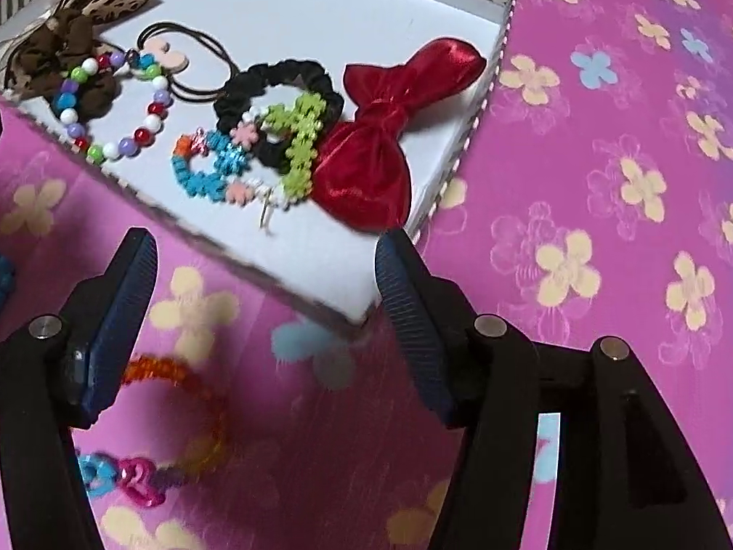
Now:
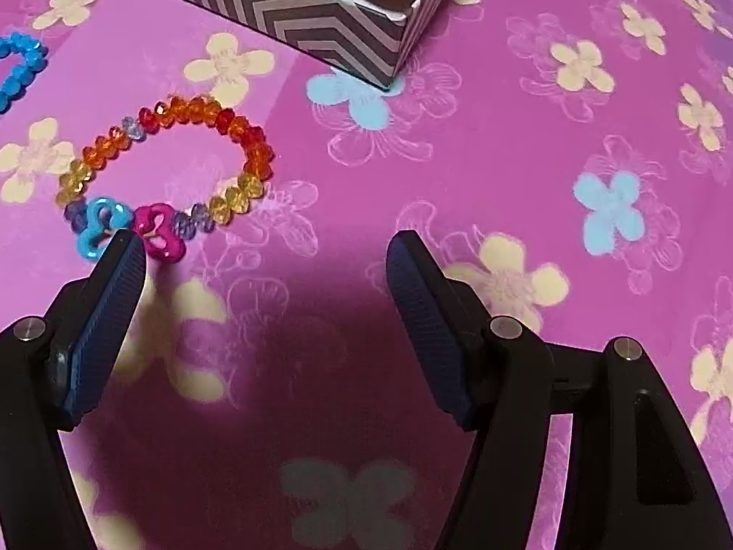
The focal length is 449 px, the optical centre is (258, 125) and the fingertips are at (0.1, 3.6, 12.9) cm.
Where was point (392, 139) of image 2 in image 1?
[354, 397]
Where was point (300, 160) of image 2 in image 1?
[263, 420]
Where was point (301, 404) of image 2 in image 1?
out of view
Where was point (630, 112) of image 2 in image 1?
[612, 314]
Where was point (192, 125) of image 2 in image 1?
[162, 380]
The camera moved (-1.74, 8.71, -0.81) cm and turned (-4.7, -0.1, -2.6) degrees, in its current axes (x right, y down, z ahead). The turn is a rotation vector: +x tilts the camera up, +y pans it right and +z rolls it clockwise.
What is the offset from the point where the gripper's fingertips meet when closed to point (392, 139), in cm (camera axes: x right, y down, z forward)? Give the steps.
In image 1: (354, 397)
Lens distortion: too large to triangulate
Depth ≈ 16.1 cm
Right of the camera ≈ 5.0 cm
Down from the camera ≈ 0.5 cm
Offset = (right, down, depth) − fingertips = (5.0, 0.5, 16.1) − (0.1, 3.6, 12.9) = (4.9, -3.1, 3.2) cm
Between the fingers? no
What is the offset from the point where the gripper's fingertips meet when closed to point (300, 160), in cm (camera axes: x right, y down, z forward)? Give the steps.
In image 1: (263, 420)
Lens distortion: too large to triangulate
Depth ≈ 15.9 cm
Right of the camera = (x − centre x) × depth / focal length = (300 − 258) × 15.9 / 449 = 1.5 cm
Down from the camera = (y − centre y) × depth / focal length = (160 − 125) × 15.9 / 449 = 1.2 cm
Offset = (right, down, depth) − fingertips = (1.5, 1.2, 15.9) − (0.1, 3.6, 12.9) = (1.4, -2.4, 3.0) cm
Between the fingers? no
